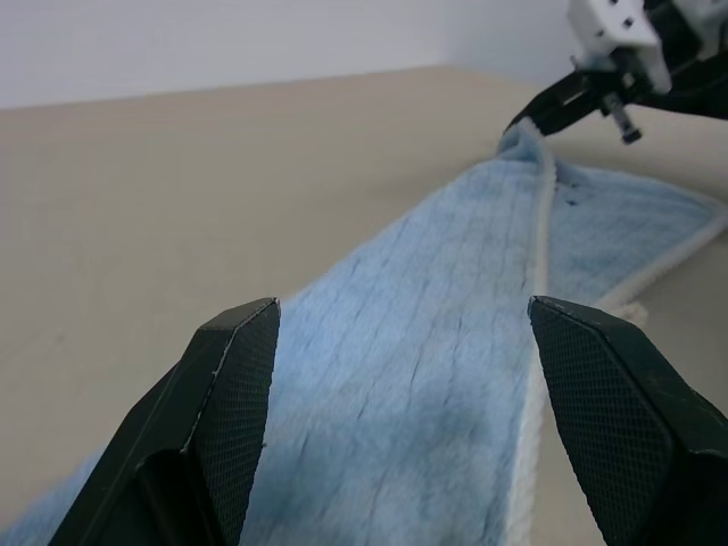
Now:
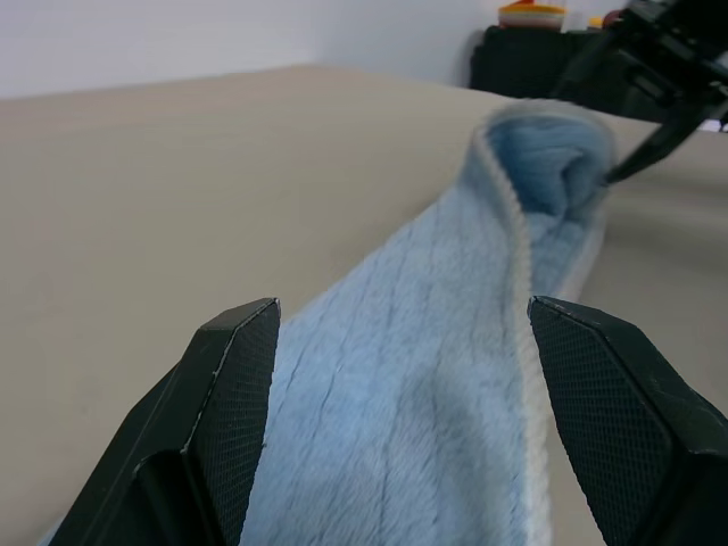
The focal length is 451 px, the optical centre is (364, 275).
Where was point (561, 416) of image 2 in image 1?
on the gripper
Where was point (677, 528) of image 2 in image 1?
on the gripper
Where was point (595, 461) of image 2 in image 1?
on the gripper
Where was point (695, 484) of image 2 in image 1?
on the gripper
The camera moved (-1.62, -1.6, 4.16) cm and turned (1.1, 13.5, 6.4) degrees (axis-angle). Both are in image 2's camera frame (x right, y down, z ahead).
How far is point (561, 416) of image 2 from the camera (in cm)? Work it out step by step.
Match in image 1: it moves with the camera, so can't triangulate
Depth by eye ≈ 8.9 cm
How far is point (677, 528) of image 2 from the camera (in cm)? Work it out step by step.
Match in image 1: it moves with the camera, so can't triangulate
Depth by eye ≈ 6.0 cm
